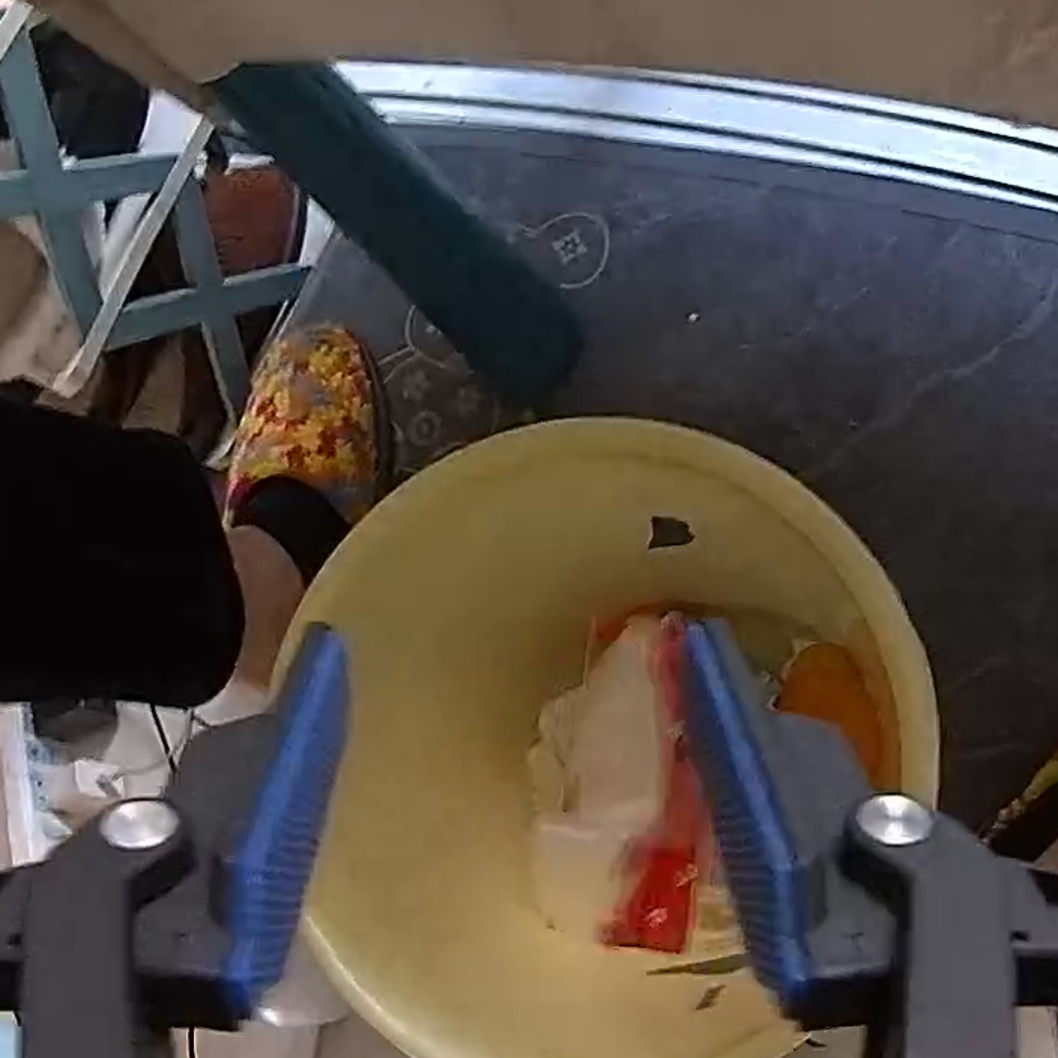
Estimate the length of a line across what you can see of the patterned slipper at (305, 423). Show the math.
Real size ≈ 9.6 cm
Edge pixels: (239, 423), (384, 425)
Size in the image = sqrt((384 - 239)^2 + (425 - 423)^2) = 145 px
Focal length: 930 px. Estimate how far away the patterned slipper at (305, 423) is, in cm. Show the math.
Depth = focal length * real size / size in the image = 930 * 9.6 / 145 = 61.6 cm
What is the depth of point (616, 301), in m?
0.595
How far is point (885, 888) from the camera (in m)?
0.069
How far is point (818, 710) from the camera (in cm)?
40.1
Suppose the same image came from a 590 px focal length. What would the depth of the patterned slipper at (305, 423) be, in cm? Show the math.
Depth = focal length * real size / size in the image = 590 * 9.6 / 145 = 39.1 cm
